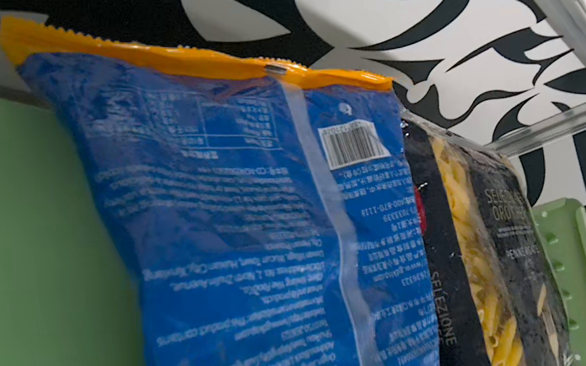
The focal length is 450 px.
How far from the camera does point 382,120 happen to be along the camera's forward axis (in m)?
0.27

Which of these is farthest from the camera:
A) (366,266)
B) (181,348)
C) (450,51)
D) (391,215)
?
(450,51)

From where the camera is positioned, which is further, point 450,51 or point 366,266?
point 450,51

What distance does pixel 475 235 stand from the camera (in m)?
0.32

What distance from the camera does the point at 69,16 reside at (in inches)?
18.50

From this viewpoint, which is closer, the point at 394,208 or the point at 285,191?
the point at 285,191

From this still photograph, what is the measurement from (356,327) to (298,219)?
0.171 ft

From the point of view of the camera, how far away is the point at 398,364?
0.684 ft

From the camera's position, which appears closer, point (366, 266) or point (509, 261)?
point (366, 266)

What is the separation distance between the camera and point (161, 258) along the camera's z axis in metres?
0.16

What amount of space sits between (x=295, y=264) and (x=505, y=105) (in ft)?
2.10

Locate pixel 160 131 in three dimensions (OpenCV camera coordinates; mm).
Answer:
(-45, -17, 186)

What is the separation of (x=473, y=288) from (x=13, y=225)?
25.0 centimetres

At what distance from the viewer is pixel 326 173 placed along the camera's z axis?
22.9cm

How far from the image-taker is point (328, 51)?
542 mm

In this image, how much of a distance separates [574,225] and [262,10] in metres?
0.38

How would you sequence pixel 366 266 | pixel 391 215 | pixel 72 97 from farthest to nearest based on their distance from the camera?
pixel 391 215 → pixel 366 266 → pixel 72 97

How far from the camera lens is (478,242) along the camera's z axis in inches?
12.37

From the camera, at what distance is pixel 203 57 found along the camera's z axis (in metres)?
0.22

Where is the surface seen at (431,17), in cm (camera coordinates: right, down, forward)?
(15.6, -17.3, 49.1)

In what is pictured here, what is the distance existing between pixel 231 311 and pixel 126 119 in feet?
0.24

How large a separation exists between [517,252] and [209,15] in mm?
355

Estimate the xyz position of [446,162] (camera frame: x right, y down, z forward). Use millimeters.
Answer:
(119, -15, 332)
